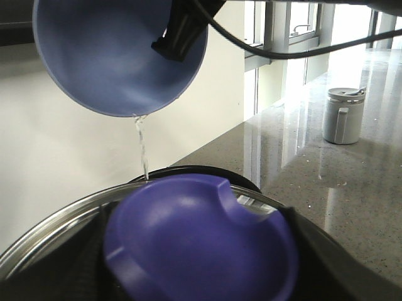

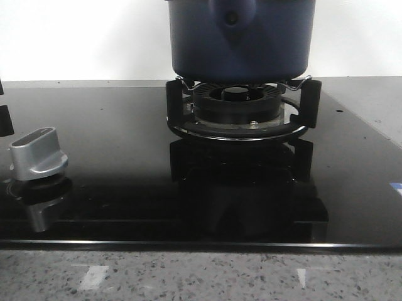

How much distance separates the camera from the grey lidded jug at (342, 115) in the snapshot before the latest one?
0.725 m
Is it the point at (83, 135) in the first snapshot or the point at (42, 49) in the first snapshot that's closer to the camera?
The point at (42, 49) in the first snapshot
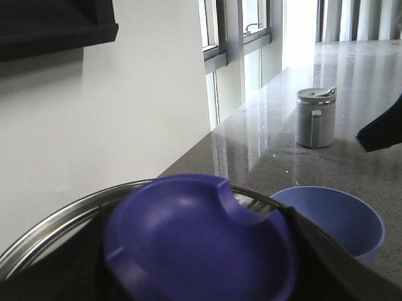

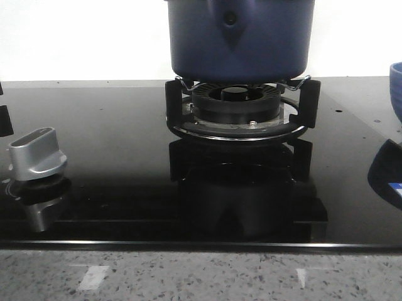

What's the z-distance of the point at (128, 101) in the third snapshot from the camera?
0.549 m
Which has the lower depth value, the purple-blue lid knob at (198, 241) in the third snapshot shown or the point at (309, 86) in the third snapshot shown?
The purple-blue lid knob at (198, 241) in the third snapshot shown
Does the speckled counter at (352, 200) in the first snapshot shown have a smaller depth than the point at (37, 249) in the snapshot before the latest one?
No
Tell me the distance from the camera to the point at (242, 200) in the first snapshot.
0.194 m
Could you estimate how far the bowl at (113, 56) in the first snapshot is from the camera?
0.313 m
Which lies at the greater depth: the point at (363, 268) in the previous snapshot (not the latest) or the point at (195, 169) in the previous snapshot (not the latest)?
The point at (195, 169) in the previous snapshot (not the latest)
